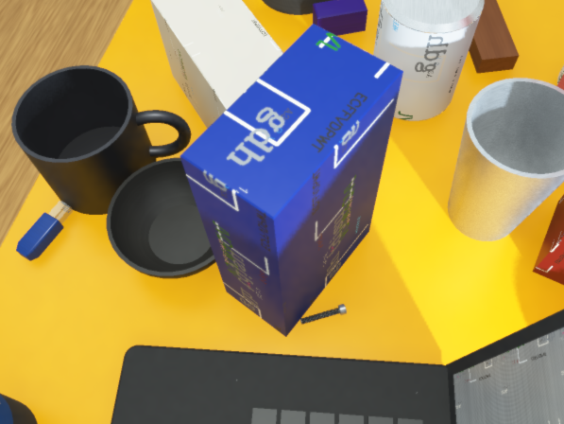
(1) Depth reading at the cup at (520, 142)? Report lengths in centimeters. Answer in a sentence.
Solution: The camera is 42.5 centimeters from the cup at (520, 142).
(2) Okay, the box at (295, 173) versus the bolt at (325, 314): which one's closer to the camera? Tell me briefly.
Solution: The box, I think.
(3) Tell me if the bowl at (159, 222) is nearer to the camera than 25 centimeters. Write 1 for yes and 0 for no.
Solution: 0
